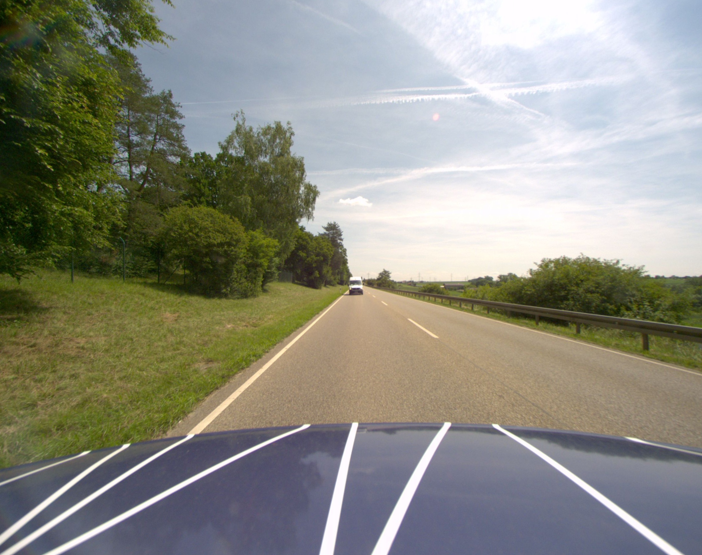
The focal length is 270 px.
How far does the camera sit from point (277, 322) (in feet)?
39.8

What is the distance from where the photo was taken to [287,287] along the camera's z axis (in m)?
38.9

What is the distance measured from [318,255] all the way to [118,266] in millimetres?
40631

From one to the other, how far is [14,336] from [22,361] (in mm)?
1600

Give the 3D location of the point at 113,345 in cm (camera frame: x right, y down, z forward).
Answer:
(-625, 180, 723)

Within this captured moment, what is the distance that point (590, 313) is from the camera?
11.2m

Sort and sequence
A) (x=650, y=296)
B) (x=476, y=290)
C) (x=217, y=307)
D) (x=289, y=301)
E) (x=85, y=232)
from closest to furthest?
1. (x=85, y=232)
2. (x=650, y=296)
3. (x=217, y=307)
4. (x=476, y=290)
5. (x=289, y=301)

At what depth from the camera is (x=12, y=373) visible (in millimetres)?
4986

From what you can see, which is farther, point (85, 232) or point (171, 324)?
point (171, 324)

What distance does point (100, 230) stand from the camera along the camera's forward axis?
855cm

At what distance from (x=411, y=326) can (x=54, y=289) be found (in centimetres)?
1354

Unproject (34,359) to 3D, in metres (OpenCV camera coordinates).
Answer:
(-6.53, 1.70, 5.71)

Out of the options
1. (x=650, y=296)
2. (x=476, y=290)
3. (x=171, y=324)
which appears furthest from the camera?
(x=476, y=290)

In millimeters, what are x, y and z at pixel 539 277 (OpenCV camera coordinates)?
(10008, -4, 14336)

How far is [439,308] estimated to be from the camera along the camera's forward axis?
1835 cm

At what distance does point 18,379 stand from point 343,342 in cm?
633

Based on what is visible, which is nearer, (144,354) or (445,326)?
(144,354)

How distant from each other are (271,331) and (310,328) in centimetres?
159

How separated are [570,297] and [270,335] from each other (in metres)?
13.4

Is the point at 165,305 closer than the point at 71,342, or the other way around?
the point at 71,342

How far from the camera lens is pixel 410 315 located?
1385 cm

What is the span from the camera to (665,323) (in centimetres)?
970

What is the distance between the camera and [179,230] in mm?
16702
